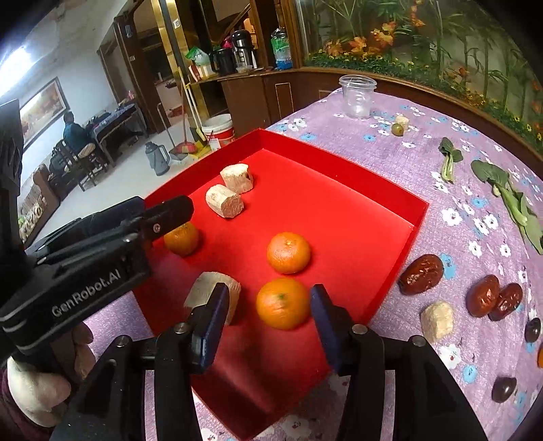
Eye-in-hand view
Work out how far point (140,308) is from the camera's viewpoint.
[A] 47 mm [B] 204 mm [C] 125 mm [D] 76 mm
C
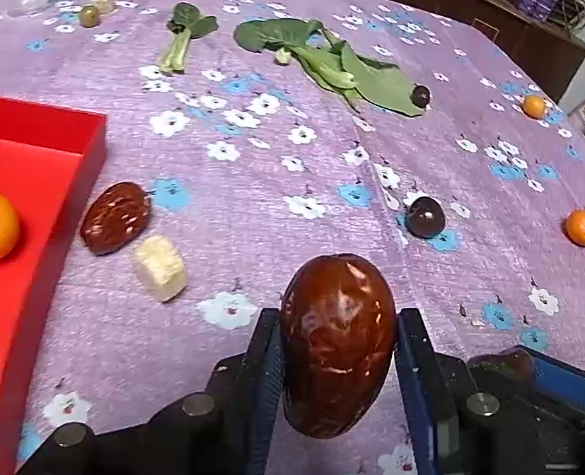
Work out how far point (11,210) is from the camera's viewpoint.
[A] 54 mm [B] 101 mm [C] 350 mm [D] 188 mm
D
